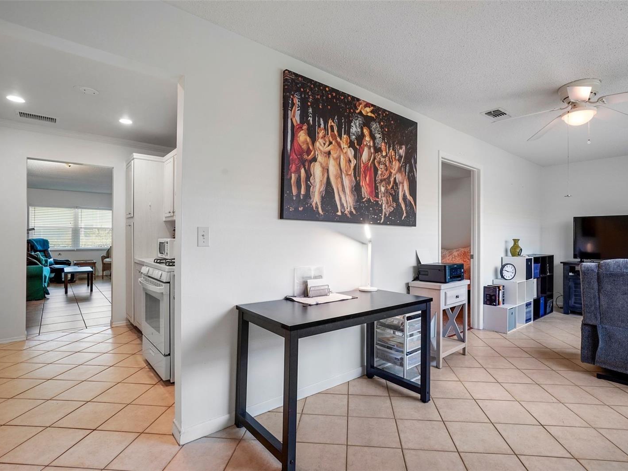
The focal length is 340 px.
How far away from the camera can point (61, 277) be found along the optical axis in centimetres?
819

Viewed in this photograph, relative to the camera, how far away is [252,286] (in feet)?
7.15

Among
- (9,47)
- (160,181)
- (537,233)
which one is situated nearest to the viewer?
(9,47)

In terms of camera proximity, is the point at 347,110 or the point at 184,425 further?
the point at 347,110

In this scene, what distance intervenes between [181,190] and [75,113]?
2389 millimetres

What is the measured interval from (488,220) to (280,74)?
3315mm

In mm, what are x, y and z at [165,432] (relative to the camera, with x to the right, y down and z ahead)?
(-858, 1147, 1986)

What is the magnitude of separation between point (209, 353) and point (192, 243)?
2.15ft

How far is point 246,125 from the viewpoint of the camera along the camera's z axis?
2.15 m

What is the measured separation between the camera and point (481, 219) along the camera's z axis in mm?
4110

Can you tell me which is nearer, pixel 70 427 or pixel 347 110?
pixel 70 427

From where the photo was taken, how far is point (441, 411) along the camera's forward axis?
2.17 meters

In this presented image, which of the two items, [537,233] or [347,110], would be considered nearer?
[347,110]

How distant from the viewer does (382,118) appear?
9.51 ft

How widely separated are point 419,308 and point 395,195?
3.74ft

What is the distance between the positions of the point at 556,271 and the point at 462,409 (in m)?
4.69

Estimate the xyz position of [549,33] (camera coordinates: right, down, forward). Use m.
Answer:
(1.45, -1.24, 2.01)

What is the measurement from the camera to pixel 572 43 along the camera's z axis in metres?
2.10

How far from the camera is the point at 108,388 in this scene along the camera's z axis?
8.38 ft

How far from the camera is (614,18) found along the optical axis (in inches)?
72.9

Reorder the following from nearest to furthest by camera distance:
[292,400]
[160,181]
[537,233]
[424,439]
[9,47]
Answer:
1. [292,400]
2. [424,439]
3. [9,47]
4. [160,181]
5. [537,233]

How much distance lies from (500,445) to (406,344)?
91cm

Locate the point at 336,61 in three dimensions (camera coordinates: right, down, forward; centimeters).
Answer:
(16, -124, 239)
